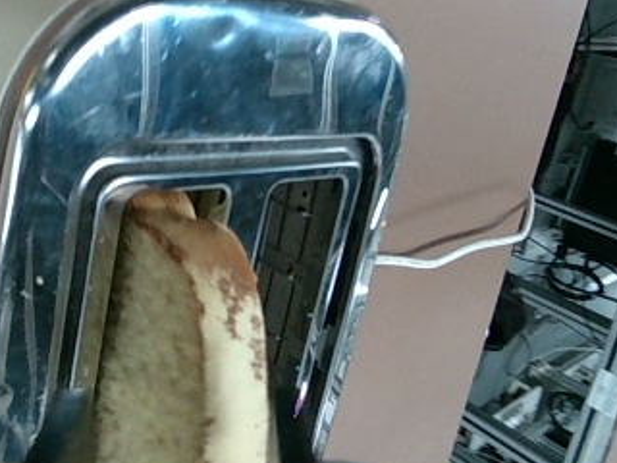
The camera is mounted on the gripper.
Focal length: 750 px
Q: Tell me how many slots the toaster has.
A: Two slots
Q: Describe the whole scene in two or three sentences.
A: A shiny metal toaster is seen from above on a pinkish-brown surface, with a piece of bread at its left slot and a white cord running off to the right. Past the edge of the surface, there are metal frame bars, dark cables and other cluttered equipment.
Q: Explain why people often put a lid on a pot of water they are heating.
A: A lid traps heat and steam, so the water comes to a boil faster and uses less energy.
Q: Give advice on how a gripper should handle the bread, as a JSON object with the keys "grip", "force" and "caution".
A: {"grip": "pinch the bread across its two flat faces", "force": "gentle, since bread is soft and squashes easily", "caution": "keep it lined up with the slot and avoid scraping the metal edges"}
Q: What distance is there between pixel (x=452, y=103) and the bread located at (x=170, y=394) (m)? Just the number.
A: 0.485
